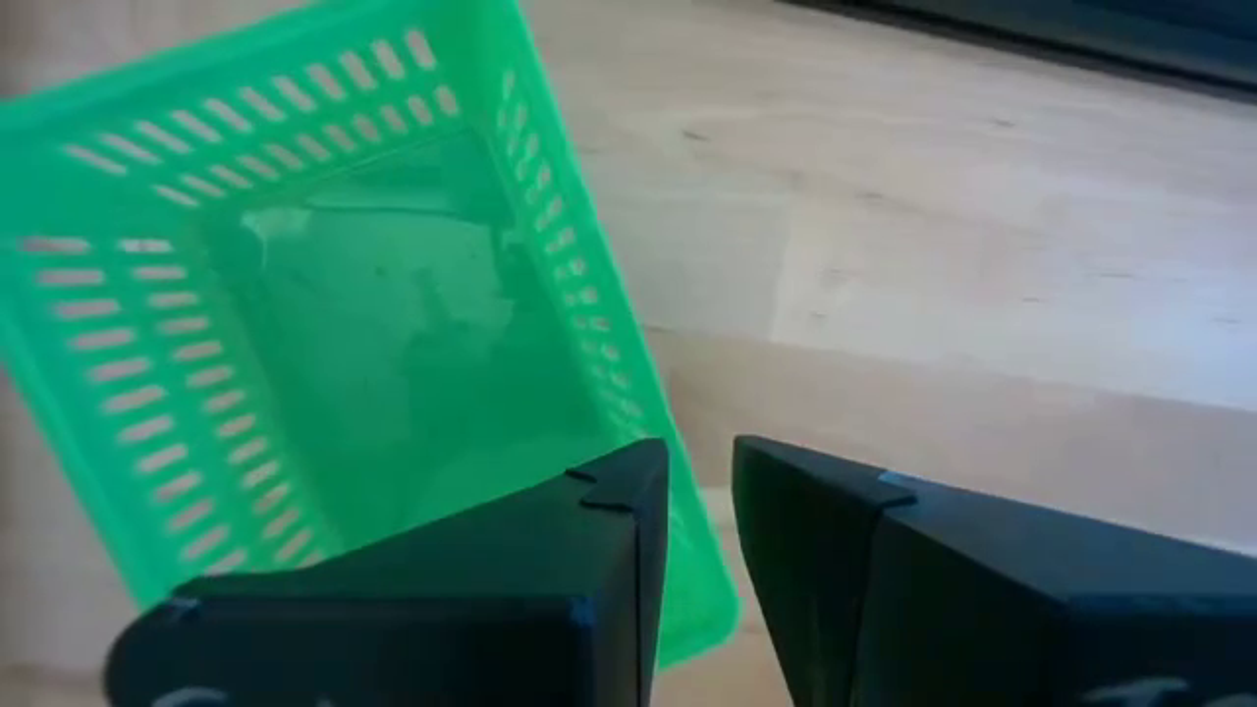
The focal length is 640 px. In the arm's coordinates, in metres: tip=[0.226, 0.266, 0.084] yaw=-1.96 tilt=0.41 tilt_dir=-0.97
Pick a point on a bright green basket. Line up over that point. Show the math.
Bright green basket: at (336, 336)
Spot straight below the gripper: (616, 428)
Gap right in the picture ≈ -0.071 m
Gap up in the picture ≈ 0.025 m
Picture right, in the arm's axes = (cos(yaw), sin(yaw)) = (cos(-1.96), sin(-1.96)) = (-0.379, -0.925)
Picture up, in the arm's axes = (-sin(yaw), cos(yaw)) = (0.925, -0.379)
Move = gap right × picture right + gap up × picture up = -0.071 × (-0.379, -0.925) + 0.025 × (0.925, -0.379) = (0.050, 0.056) m
Goal = tip + move = (0.226, 0.266) + (0.050, 0.056) = (0.276, 0.322) m
Length of the move = √(0.050² + 0.056²) = 0.075 m
Lined up to begin with (within 0.02 m)? 0.075 ≥ 0.02, so no
